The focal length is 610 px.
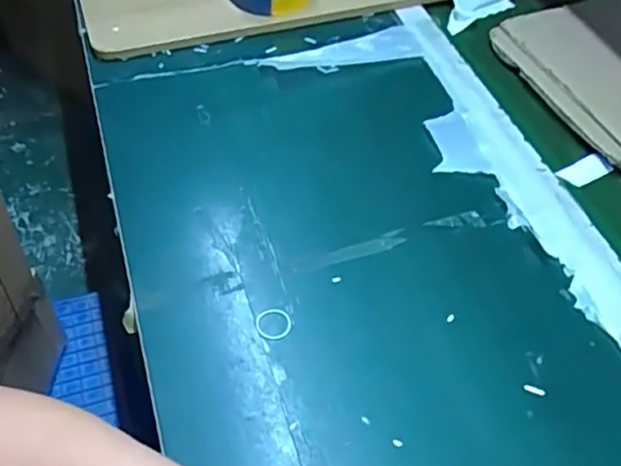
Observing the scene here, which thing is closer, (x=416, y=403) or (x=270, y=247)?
(x=416, y=403)

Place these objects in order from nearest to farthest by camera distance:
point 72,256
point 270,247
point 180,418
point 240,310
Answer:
point 180,418
point 240,310
point 270,247
point 72,256

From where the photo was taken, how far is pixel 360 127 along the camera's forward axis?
0.71m

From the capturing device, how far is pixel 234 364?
501 millimetres

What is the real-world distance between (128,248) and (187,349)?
129 mm

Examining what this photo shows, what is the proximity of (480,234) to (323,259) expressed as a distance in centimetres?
16.0

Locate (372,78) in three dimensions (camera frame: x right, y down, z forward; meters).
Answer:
(0.074, -0.186, 0.774)

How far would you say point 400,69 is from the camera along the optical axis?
78.5 centimetres

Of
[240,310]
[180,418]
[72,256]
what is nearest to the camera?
[180,418]

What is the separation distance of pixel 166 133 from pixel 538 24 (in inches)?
19.32

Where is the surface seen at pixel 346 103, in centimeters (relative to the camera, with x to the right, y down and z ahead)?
(4.0, -15.0, 74.1)

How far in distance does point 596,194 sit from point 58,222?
132.9cm

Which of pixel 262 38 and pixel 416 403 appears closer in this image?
pixel 416 403

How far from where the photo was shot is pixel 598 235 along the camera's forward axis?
616 millimetres

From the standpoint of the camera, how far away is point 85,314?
1.01 meters

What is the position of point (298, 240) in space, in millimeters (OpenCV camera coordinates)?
(-12, 9, 598)

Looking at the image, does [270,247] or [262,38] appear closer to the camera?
[270,247]

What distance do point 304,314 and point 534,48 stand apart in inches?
18.65

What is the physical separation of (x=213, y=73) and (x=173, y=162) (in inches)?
6.17

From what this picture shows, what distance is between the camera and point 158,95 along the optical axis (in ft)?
2.45

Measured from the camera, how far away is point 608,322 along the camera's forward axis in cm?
54.5

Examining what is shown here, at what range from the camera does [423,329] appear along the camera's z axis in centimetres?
53.3

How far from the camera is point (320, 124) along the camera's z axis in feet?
2.35
